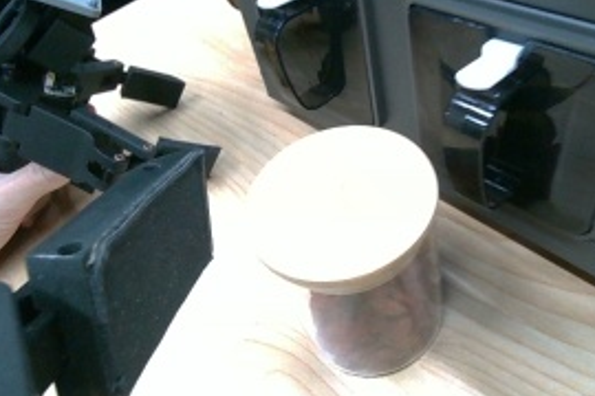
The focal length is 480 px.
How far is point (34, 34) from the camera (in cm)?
23.5
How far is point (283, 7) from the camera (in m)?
0.211
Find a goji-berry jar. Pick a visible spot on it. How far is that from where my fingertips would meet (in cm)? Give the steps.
Where the fingertips would meet: pixel (406, 175), depth ~ 11.2 cm
Goji-berry jar: pixel (342, 199), depth ~ 16.3 cm
Ahead = object depth - fingertip depth = 16.3 - 11.2 = 5.1 cm
Right of the fingertips ~ -1.8 cm
Down from the fingertips ~ 1.2 cm
Straight-line distance = sqrt(ahead**2 + right**2 + down**2) = sqrt(5.1**2 + (-1.8)**2 + 1.2**2) = 5.5 cm
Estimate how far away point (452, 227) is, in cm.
24.7
